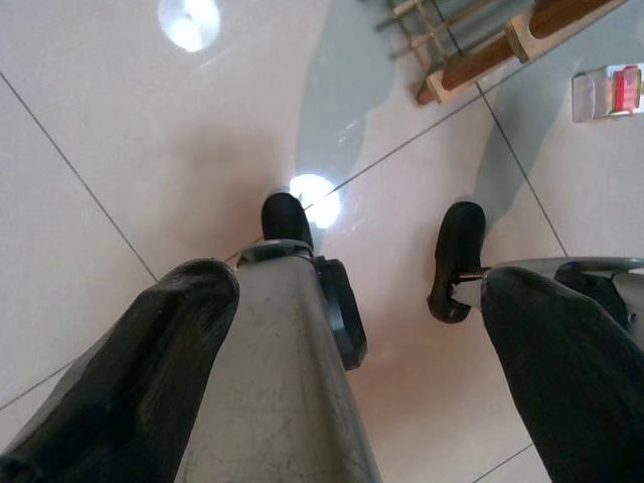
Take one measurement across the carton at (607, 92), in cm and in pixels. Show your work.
True size ≈ 7.2 cm
Edges: (603, 66), (612, 116)
Size in pixels = √((612 − 603)² + (116 − 66)²) = 51 px
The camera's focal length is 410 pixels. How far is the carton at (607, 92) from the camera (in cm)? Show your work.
Distance = focal length × true size ÷ size in pixels = 410 × 7.2 ÷ 51 = 57.9 cm
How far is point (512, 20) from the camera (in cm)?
35.6
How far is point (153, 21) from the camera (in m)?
0.561
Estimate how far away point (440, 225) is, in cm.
66.1
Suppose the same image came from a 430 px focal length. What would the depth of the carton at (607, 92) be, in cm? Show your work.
Distance = focal length × true size ÷ size in pixels = 430 × 7.2 ÷ 51 = 60.7 cm
